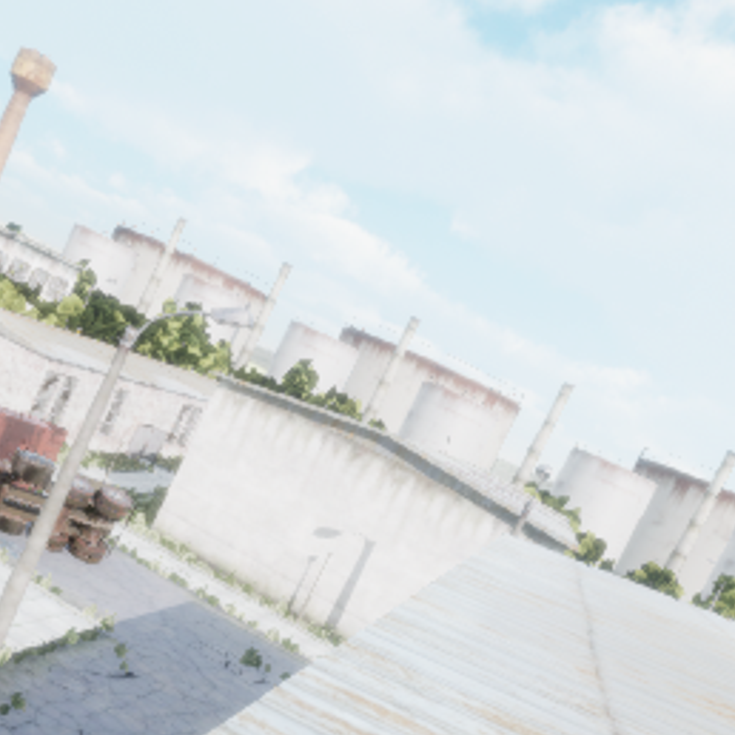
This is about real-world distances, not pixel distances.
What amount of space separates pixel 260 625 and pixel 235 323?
20.0m

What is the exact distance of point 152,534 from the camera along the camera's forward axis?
1585 inches

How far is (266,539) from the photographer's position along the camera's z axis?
39.9 metres

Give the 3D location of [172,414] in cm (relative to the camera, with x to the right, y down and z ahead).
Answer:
(-1385, 344, 6207)

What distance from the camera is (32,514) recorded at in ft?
104

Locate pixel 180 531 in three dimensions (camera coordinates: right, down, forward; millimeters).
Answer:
(-8739, 7652, 40699)

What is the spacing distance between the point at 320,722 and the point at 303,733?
0.75 ft

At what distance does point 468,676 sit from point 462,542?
33.1 m

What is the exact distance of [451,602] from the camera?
8554 mm

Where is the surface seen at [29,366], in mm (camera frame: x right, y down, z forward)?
(-17434, 5, 44667)

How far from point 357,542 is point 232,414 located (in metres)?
8.07

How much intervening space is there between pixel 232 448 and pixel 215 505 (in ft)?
8.91

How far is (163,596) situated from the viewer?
3263 centimetres

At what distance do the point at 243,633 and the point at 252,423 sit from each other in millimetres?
10691

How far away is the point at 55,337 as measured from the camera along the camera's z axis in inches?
2027

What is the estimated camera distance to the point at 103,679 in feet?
75.8

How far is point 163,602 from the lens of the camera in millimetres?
31984

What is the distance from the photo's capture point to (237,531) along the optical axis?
1583 inches
